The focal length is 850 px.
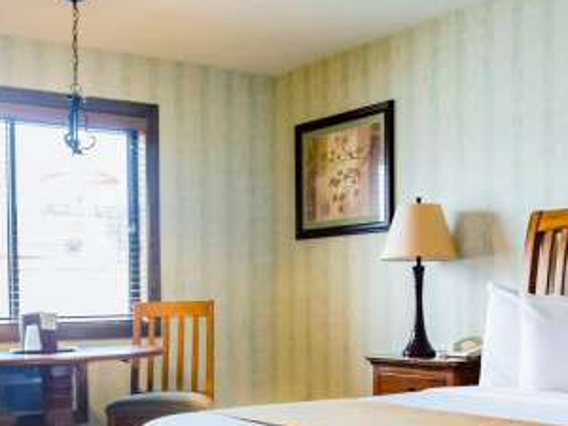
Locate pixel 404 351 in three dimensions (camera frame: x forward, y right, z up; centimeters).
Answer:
(437, 63, -72)

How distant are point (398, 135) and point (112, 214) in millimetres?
1773

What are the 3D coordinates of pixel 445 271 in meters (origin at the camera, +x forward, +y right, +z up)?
(4.48, 0.86, -0.31)

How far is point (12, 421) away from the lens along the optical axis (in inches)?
153

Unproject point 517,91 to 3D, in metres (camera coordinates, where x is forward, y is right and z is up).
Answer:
(4.14, 1.13, 0.57)

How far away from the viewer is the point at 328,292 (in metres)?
5.26

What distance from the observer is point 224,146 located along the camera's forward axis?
5.62 meters

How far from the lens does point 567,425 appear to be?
2387 millimetres

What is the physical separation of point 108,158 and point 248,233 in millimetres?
1029

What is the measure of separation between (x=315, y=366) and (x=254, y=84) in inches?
75.0

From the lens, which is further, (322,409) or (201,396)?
(201,396)

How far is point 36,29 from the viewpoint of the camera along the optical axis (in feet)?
15.8

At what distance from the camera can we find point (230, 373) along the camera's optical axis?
5484 millimetres

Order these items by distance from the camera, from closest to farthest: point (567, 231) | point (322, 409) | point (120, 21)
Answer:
point (322, 409), point (567, 231), point (120, 21)

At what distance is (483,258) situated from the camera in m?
4.25

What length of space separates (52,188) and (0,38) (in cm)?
84

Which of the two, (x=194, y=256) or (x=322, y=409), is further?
(x=194, y=256)

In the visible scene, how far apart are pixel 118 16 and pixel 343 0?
1.17m

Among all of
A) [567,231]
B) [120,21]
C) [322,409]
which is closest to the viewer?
[322,409]

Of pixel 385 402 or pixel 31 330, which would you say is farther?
pixel 31 330

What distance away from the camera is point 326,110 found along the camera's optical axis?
538 centimetres

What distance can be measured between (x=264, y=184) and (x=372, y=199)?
1.02 m

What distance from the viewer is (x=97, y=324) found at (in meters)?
5.02
